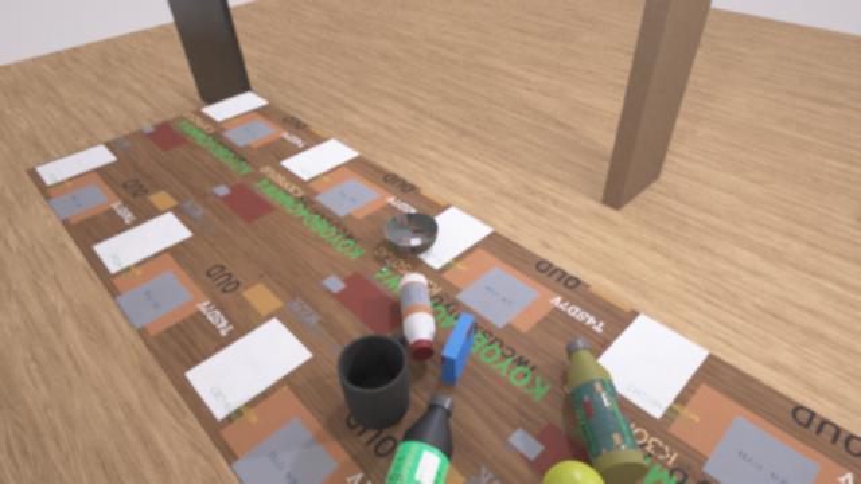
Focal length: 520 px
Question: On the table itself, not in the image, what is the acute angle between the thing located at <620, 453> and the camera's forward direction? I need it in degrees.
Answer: 2°

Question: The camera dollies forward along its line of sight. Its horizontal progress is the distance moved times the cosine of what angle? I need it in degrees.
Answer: 40°

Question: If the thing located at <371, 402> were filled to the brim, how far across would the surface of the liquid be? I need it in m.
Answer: 0.074 m

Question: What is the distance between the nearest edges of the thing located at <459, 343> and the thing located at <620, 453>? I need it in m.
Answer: 0.122 m

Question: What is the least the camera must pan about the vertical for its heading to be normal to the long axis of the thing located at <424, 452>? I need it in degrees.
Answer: 72°

